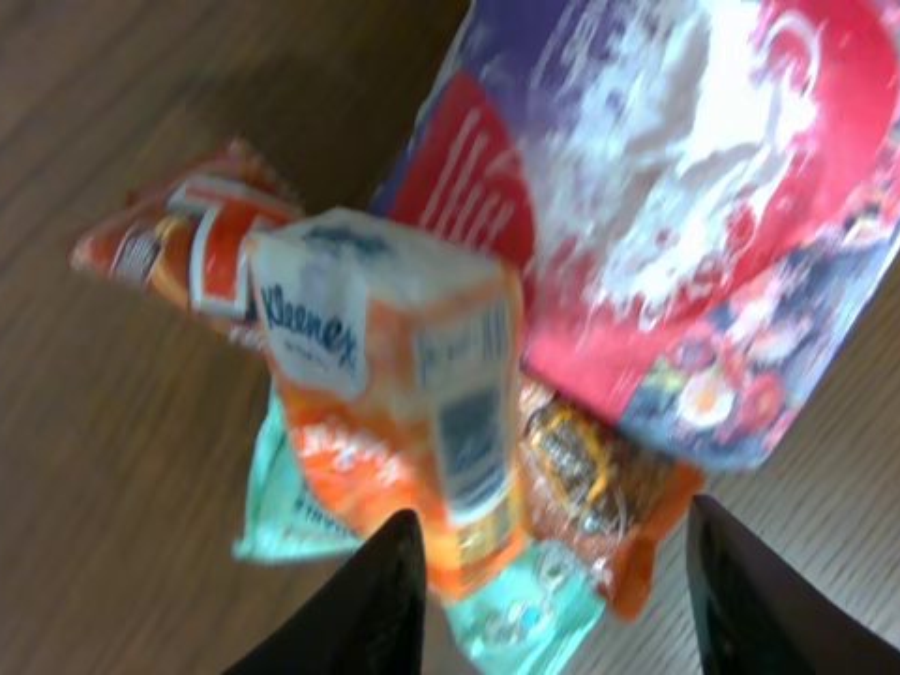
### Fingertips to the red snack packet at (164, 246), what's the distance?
4.3 in

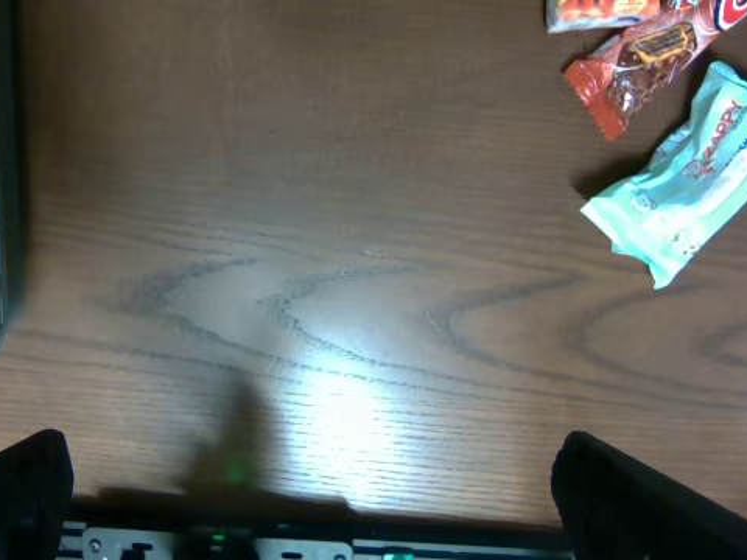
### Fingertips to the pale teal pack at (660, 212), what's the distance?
11.6 in

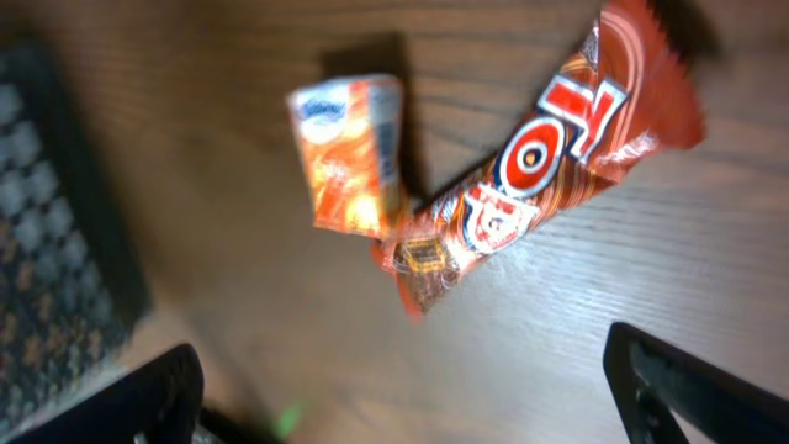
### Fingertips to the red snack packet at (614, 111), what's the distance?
4.3 in

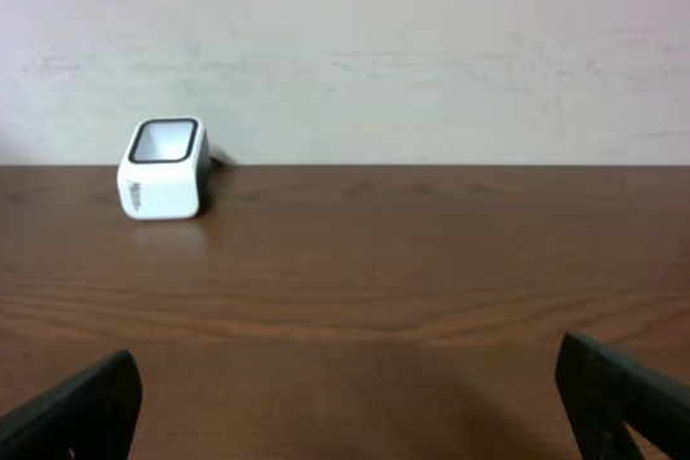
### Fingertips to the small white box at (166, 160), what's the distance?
16.7 in

